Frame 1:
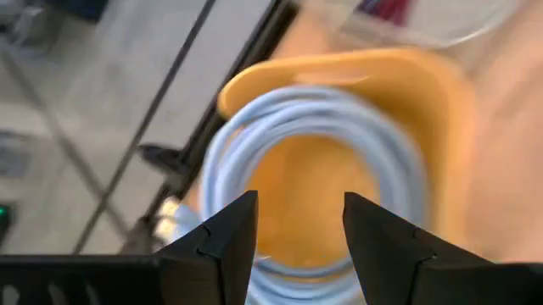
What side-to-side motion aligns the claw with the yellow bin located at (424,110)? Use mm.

right: 80

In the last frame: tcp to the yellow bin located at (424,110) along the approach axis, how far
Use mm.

66

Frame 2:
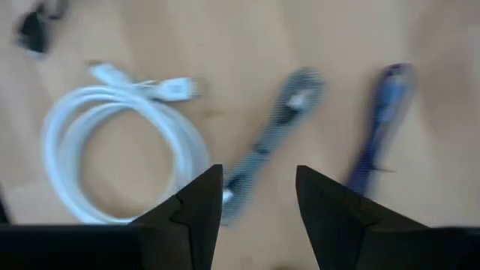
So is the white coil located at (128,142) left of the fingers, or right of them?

left

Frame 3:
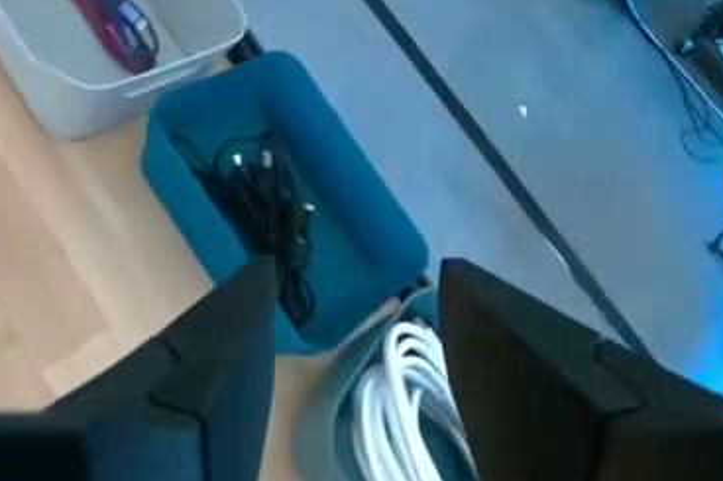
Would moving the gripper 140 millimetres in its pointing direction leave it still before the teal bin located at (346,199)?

yes

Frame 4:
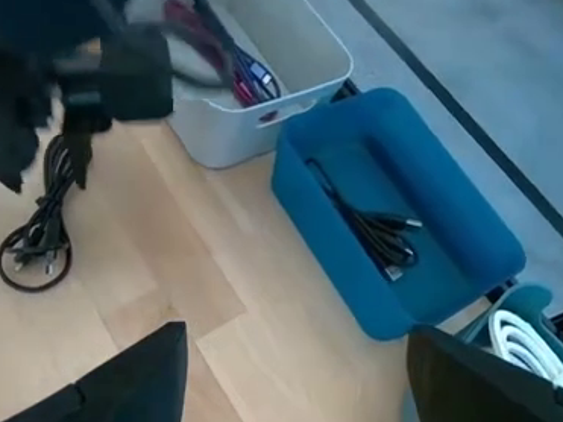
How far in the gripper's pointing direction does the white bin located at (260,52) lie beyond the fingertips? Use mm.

425

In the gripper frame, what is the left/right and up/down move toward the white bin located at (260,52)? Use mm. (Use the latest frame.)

left: 6, up: 77

